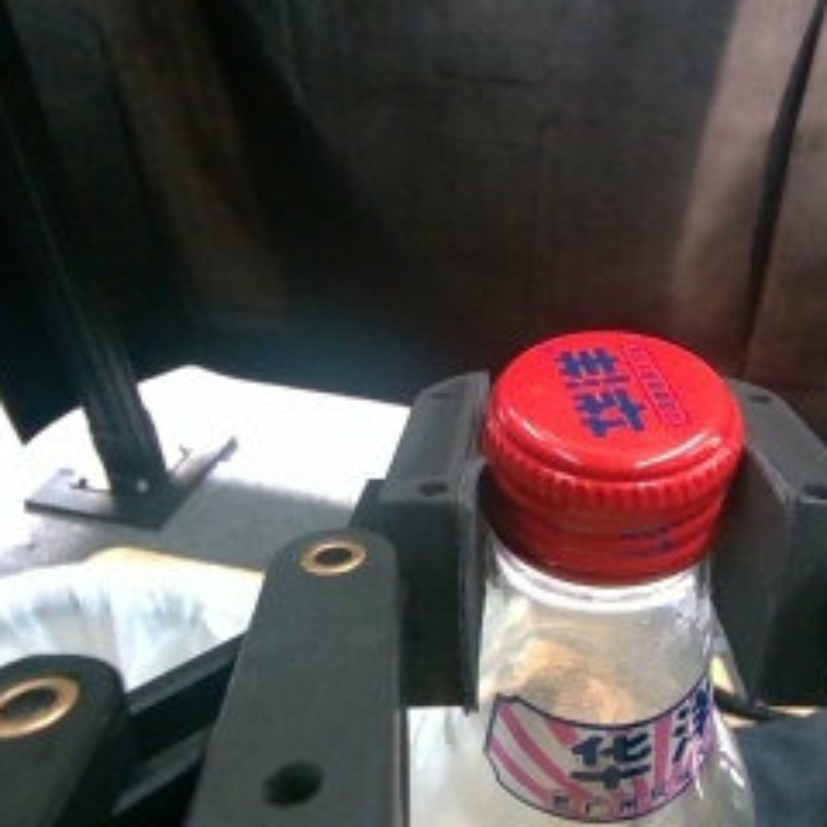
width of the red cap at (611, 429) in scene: 1.2 inches
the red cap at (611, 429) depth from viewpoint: 3.4 inches
